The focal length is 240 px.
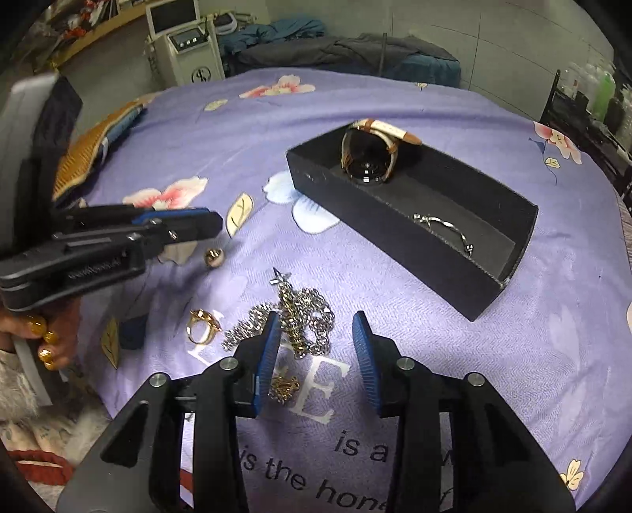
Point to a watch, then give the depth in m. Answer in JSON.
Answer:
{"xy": [371, 154], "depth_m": 0.225}

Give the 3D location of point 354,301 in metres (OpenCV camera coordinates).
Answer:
(0.025, 0.029, 0.149)

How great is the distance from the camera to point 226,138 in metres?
0.310

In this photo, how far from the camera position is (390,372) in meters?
0.076

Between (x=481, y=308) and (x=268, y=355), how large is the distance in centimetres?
11.6

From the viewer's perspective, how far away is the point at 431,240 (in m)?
0.122

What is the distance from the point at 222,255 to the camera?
0.185 m

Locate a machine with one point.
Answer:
[186,43]

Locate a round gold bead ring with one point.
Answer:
(214, 257)

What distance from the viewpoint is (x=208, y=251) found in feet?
0.608

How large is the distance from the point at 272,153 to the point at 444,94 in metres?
0.369

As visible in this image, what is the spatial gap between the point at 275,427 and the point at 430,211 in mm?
193

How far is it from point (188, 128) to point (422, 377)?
1.552 ft

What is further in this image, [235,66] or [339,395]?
[235,66]

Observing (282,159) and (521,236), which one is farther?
(282,159)

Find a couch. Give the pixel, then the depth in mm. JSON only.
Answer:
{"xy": [336, 51], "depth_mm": 720}

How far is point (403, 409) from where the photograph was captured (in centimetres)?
6.1

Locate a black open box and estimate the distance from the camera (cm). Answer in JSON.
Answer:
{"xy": [395, 233], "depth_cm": 14.7}

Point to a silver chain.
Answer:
[300,316]

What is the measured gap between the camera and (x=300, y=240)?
187mm

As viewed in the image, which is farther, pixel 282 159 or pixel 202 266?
pixel 282 159

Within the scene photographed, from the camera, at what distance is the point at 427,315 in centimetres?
13.5

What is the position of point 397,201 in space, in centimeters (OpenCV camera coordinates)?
(7.2, -4.7, 20.0)
